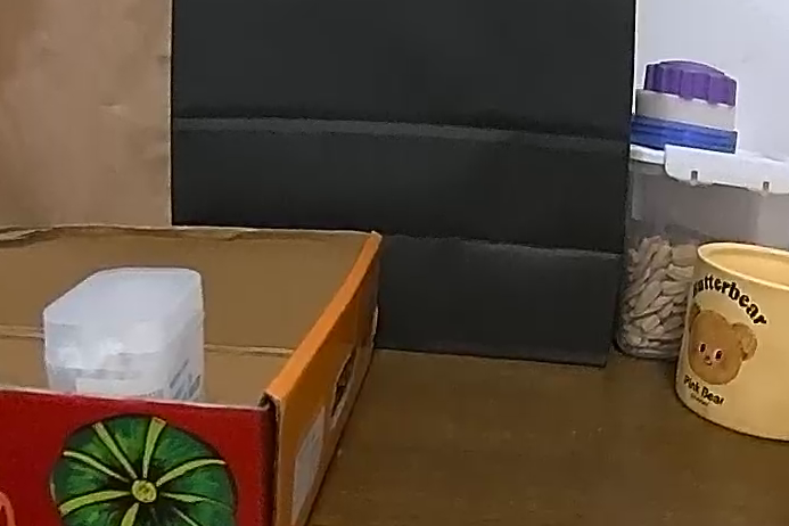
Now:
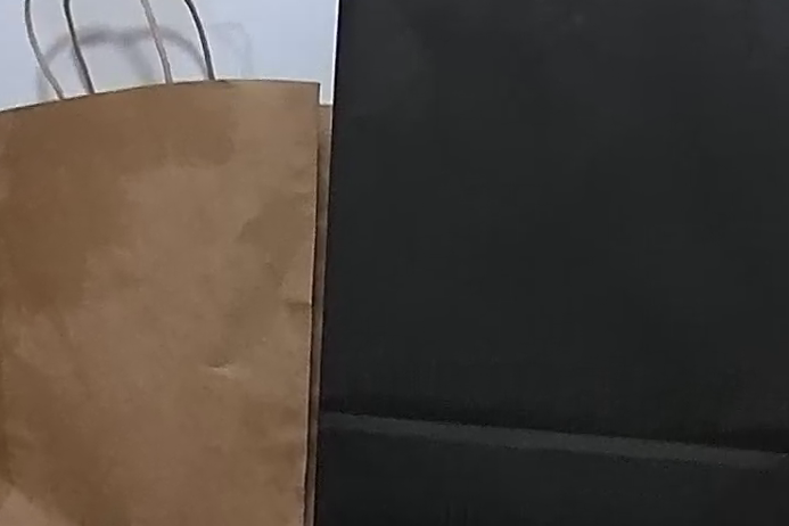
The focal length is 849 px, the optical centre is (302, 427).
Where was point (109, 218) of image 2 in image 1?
[34, 13]
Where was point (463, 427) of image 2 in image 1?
[269, 122]
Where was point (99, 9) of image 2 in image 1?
out of view
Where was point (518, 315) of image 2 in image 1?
[302, 44]
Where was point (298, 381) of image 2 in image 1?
[167, 112]
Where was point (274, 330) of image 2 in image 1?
[150, 78]
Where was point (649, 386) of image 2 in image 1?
[398, 86]
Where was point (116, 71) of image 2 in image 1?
out of view
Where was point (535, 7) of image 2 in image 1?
out of view
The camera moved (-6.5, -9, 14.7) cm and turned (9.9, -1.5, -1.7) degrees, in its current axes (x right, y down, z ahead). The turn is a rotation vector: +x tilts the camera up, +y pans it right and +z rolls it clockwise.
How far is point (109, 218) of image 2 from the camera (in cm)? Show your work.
Same point in image 1: (34, 13)
Lens distortion: too large to triangulate
Depth by eye ~ 39.6 cm
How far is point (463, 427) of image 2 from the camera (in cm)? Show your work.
Same point in image 1: (269, 122)
Lens distortion: too large to triangulate
Depth by eye ~ 32.4 cm
